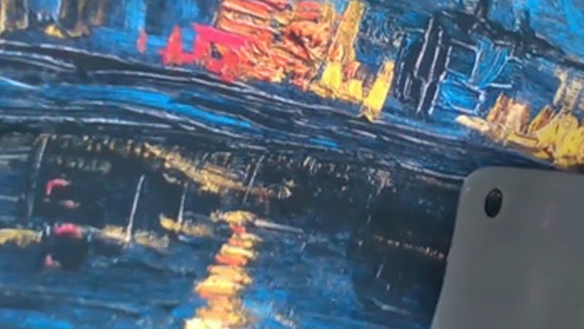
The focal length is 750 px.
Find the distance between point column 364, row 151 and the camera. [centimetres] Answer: That's 28.8 centimetres.
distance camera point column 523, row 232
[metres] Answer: It's 0.306 metres away.
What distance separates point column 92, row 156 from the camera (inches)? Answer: The depth is 10.7 inches.
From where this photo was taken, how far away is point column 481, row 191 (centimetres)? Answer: Roughly 29.7 centimetres from the viewpoint.
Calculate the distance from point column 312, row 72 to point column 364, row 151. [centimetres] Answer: Just about 3.7 centimetres.
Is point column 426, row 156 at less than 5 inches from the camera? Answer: no
